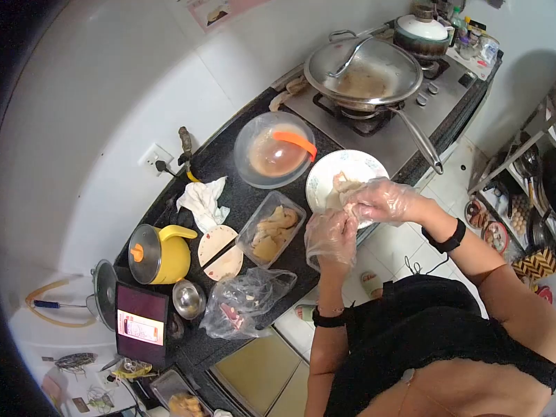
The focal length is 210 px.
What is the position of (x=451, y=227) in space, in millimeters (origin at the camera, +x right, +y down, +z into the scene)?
(282, 32, 264)

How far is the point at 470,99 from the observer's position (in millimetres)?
454

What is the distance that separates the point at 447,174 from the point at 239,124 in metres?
1.41

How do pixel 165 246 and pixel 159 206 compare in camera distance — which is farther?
pixel 159 206

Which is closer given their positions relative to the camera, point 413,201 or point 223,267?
point 413,201

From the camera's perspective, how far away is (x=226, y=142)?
2.162 ft

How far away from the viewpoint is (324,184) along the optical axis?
53.3cm

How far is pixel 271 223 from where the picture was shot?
0.54m

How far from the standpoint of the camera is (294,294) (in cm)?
49.4

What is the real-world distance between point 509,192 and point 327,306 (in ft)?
4.17

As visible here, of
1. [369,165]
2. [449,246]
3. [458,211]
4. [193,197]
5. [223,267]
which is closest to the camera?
[449,246]

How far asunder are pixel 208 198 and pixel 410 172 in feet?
1.95

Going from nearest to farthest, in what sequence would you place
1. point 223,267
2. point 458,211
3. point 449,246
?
point 449,246, point 223,267, point 458,211

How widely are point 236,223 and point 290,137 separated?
10.96 inches

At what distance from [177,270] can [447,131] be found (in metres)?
0.93

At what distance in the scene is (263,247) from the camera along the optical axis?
0.52 meters

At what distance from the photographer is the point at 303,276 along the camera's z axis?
0.51 meters

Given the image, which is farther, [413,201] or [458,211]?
[458,211]

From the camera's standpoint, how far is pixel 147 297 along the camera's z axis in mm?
505

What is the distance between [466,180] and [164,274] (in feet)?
5.81

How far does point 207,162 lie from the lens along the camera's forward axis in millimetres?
684

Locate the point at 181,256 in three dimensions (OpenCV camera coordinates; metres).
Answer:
(-0.293, 0.141, 0.583)

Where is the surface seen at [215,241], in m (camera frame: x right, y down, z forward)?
(-0.181, 0.093, 0.593)
